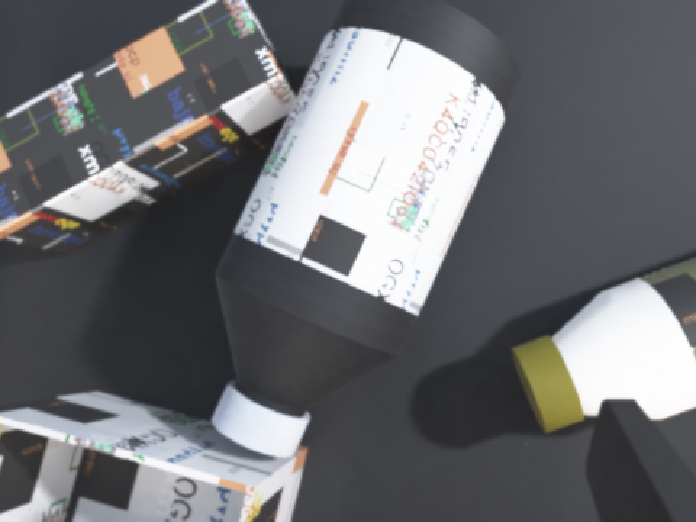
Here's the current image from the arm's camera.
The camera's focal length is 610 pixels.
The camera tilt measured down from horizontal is 78 degrees.
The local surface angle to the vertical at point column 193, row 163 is 0 degrees.
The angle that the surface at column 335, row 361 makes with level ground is 53 degrees.
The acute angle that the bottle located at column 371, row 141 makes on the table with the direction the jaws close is 66 degrees.
